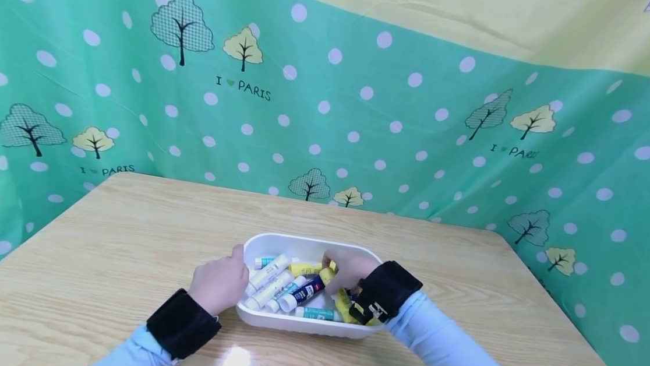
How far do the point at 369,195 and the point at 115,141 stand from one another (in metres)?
0.61

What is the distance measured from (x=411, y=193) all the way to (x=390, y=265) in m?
0.37

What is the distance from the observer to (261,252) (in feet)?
1.57

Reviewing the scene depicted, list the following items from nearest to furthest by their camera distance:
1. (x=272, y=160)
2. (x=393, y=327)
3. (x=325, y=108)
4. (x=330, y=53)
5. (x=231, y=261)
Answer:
(x=393, y=327), (x=231, y=261), (x=330, y=53), (x=325, y=108), (x=272, y=160)

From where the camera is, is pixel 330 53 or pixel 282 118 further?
pixel 282 118

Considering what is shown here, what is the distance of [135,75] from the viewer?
1.738 feet

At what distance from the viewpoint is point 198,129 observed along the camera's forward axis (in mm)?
580

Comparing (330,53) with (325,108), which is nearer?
(330,53)

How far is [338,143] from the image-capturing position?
0.60 m

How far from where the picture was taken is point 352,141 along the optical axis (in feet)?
1.97

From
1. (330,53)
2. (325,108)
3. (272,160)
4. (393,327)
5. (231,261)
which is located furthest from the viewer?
(272,160)

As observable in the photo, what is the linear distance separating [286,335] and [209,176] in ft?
1.41

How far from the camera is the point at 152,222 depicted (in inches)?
20.45

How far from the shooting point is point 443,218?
2.394ft

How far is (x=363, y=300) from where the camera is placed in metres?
0.35

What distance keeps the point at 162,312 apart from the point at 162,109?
0.45 metres

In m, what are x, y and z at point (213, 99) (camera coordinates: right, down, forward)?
(-0.230, -0.189, 0.551)

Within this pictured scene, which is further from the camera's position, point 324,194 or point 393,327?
point 324,194

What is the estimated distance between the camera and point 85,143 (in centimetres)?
55.5

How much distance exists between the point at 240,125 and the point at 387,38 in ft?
1.10

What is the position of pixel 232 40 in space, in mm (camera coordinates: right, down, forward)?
(-172, -293, 506)

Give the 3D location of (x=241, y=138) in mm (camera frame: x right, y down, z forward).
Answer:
(-184, -109, 594)

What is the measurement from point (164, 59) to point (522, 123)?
726 millimetres
